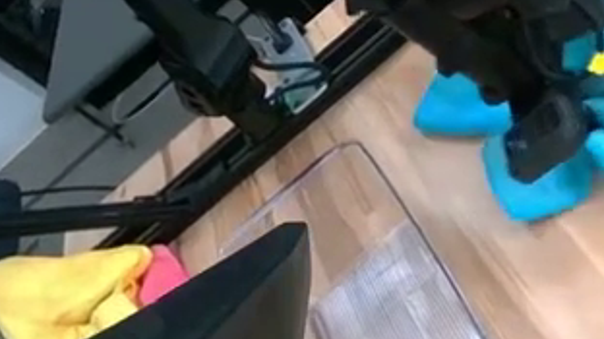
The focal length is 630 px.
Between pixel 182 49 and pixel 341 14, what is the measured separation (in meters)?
0.266

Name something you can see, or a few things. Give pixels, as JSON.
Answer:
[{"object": "towel", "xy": [548, 192]}]

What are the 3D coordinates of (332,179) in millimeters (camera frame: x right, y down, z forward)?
(33, 9, 648)

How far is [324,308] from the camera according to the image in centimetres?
56.0

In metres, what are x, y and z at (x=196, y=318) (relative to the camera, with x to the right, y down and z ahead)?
(-0.011, 0.017, 0.074)

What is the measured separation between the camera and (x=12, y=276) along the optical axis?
0.736 meters

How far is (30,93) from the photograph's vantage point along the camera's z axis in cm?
355.7

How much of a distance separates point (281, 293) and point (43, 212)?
697 millimetres

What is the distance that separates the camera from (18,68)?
336.7cm

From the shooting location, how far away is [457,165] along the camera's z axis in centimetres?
54.5

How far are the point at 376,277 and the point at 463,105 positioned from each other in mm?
168

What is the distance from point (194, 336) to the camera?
70 millimetres

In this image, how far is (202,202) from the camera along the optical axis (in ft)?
2.488

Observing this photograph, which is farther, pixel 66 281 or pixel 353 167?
pixel 66 281

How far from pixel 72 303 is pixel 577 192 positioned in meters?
0.535

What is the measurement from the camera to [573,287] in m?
0.414

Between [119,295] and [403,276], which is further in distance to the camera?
[119,295]

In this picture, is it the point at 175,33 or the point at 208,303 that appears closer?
the point at 208,303
